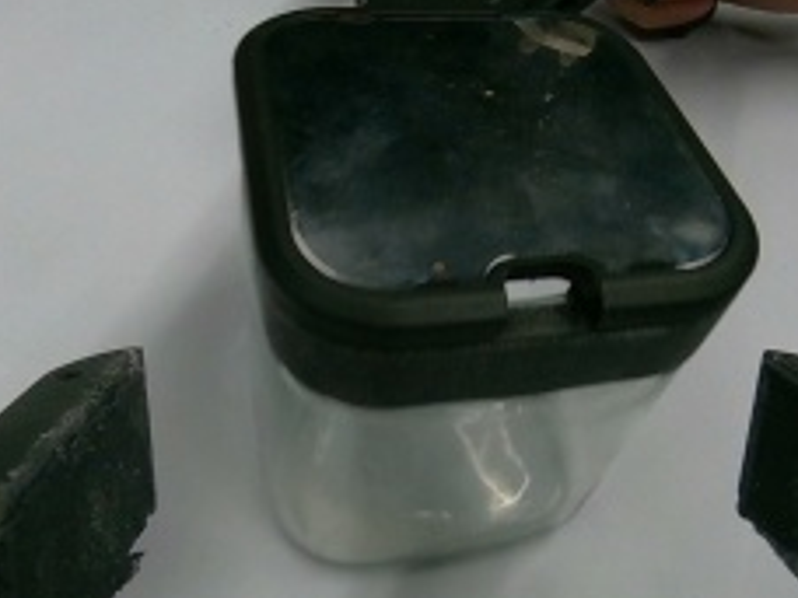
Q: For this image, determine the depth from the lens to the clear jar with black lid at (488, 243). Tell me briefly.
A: Somewhere near 11.0 cm.
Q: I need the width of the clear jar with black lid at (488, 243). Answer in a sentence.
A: My estimate is 7.2 cm.
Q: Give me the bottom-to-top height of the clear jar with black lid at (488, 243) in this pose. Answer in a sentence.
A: Its top is 8.7 cm up.
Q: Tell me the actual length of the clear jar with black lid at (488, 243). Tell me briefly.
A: Estimated 10.6 cm.
